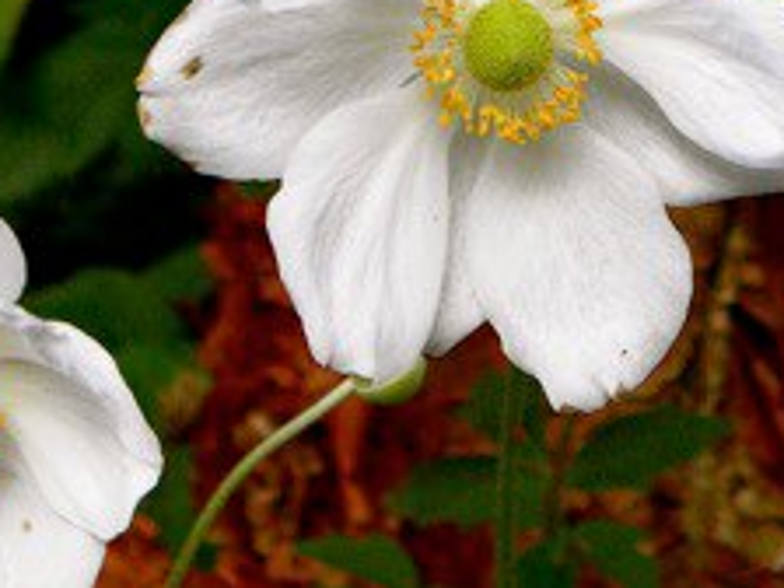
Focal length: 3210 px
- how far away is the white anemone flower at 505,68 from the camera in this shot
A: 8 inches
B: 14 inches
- B
